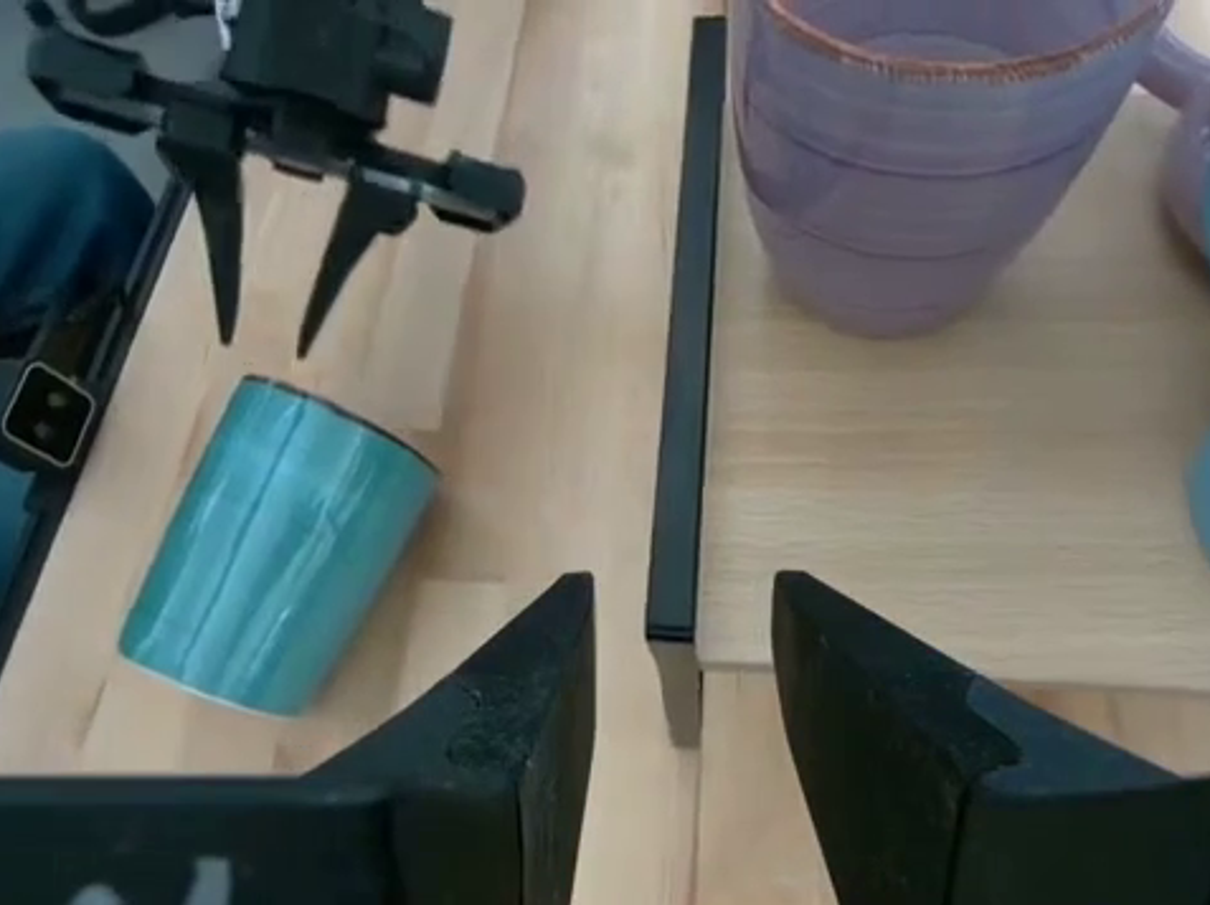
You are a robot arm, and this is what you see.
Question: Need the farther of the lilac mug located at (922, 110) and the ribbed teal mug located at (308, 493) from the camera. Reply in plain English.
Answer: Farther: the ribbed teal mug

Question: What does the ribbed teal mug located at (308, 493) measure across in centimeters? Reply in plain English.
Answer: Just about 8.4 cm.

